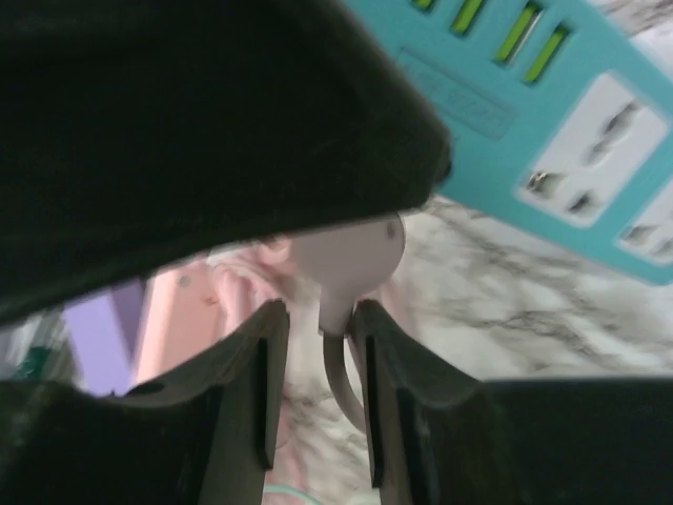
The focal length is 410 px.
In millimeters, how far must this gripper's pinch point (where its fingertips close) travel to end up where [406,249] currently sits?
101

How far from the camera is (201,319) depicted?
0.282 metres

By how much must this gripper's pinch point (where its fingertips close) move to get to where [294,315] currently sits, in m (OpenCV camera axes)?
(-0.023, 0.020, 0.123)

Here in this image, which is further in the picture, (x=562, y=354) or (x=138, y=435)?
(x=562, y=354)

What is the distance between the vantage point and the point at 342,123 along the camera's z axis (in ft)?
0.153

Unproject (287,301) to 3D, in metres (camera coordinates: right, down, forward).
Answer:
(-0.034, 0.031, 0.276)

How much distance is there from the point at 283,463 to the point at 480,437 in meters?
0.263

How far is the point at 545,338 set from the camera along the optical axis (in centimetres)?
19.9

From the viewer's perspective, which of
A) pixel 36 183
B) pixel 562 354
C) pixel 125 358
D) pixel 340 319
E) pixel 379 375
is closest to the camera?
pixel 36 183

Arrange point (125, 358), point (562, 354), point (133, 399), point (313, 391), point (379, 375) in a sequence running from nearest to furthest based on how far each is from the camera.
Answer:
point (133, 399) < point (379, 375) < point (562, 354) < point (313, 391) < point (125, 358)

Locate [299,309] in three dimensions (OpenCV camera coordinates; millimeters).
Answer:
(-26, 36, 271)

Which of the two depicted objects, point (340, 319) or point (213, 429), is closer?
point (213, 429)

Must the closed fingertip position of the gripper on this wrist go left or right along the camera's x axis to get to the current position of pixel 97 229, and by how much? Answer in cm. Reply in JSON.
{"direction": "left", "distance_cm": 1.8}

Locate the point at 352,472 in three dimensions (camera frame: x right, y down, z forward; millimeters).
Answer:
(8, 131, 246)

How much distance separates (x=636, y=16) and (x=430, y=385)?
213 mm

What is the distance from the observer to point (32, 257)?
0.133 feet

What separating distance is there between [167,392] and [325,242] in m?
0.062

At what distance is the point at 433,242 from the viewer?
22.9 centimetres

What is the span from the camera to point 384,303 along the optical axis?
0.242 m

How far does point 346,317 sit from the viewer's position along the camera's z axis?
135 millimetres

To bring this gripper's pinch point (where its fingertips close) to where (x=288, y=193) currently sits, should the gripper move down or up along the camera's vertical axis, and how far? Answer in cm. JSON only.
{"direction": "up", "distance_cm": 2.7}

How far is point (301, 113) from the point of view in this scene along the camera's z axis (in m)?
0.044

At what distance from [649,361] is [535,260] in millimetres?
64

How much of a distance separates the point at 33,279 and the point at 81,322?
319 millimetres

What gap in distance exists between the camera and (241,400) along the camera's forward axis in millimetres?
86

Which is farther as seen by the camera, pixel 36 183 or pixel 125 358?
pixel 125 358
